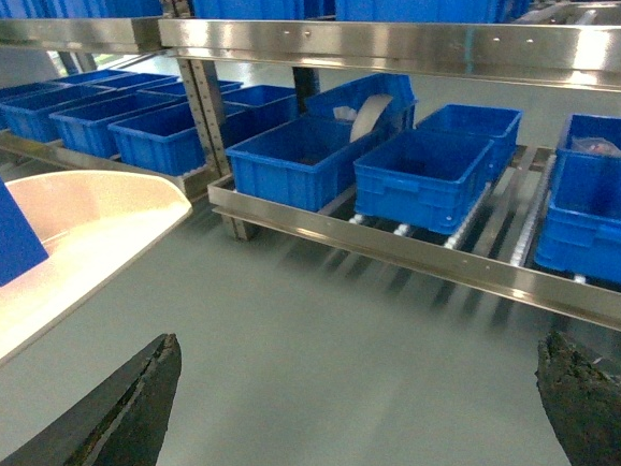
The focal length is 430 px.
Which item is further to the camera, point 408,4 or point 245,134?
point 245,134

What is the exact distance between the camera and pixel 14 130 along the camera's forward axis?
2.352 m

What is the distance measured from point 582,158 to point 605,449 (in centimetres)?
141.6

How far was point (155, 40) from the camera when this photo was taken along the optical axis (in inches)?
51.24

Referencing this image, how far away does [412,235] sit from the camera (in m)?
1.258

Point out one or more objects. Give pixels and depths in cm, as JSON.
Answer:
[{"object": "tray", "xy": [92, 212], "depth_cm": 39.5}]

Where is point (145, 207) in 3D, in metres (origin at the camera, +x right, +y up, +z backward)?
(-0.149, 0.023, -0.388)

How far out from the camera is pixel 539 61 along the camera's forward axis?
763 millimetres

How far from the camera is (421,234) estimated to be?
4.137 feet

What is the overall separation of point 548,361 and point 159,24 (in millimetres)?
1360

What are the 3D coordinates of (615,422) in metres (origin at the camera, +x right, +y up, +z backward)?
(0.054, -0.034, -0.075)

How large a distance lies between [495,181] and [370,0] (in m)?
0.874

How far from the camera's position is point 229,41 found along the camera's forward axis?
3.604ft

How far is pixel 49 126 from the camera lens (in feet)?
7.127

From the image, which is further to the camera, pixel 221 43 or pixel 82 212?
pixel 221 43

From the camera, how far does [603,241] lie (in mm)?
959

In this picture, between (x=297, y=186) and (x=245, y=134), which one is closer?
(x=297, y=186)

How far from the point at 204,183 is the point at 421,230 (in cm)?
85.9
